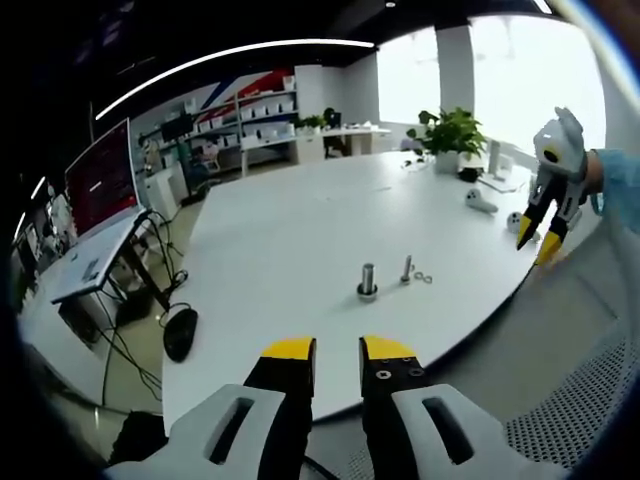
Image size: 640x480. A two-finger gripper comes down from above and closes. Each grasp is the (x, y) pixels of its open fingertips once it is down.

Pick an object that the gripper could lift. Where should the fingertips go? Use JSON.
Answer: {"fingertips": [[350, 280], [384, 280]]}

